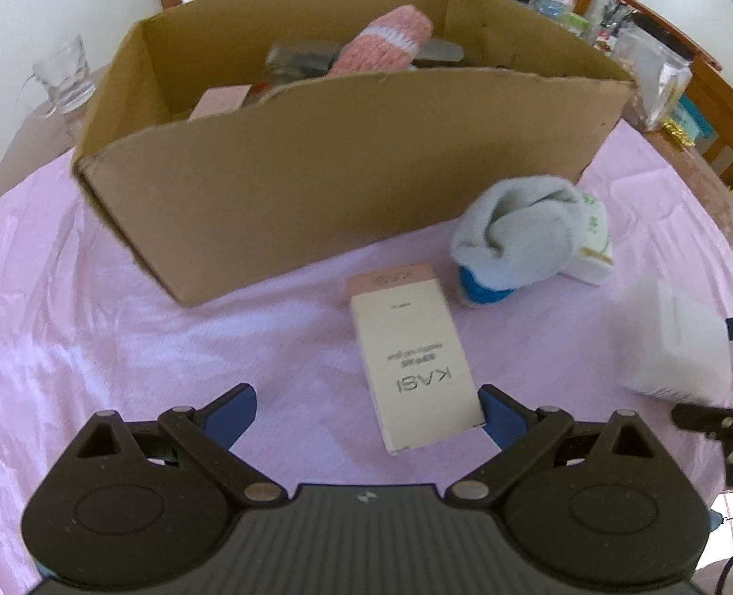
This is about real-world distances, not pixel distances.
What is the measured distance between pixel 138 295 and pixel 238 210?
100 millimetres

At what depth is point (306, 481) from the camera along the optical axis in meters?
0.138

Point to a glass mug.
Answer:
[68, 77]

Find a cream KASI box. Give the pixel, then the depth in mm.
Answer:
[413, 360], 137 mm

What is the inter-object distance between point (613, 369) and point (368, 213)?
0.166m

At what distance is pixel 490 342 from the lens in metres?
0.173

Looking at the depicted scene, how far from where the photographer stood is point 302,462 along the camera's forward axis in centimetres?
14.2

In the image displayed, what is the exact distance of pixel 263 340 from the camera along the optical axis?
16.8 cm

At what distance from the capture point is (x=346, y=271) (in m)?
0.187

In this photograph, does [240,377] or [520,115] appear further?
[240,377]

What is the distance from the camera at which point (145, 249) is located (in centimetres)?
12.5

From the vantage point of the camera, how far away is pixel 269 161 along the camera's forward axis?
0.369ft

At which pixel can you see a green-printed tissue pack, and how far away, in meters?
(596,235), 0.187 meters

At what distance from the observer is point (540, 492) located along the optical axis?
0.177 ft

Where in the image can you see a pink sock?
(385,39)

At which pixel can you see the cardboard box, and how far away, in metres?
[323,176], 0.130 metres

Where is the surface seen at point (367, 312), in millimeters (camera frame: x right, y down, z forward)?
(1, 6, 148)

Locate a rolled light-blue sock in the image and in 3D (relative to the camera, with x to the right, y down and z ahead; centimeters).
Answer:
(517, 242), at (6.2, -2.3, 13.5)

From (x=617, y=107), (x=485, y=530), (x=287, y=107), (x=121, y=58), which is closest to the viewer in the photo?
(x=485, y=530)

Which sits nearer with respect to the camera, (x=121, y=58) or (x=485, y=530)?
(x=485, y=530)

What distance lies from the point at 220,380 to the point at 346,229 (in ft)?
0.316

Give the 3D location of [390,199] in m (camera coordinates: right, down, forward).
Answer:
(0.011, -0.046, 0.162)

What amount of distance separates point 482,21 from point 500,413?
32.3cm
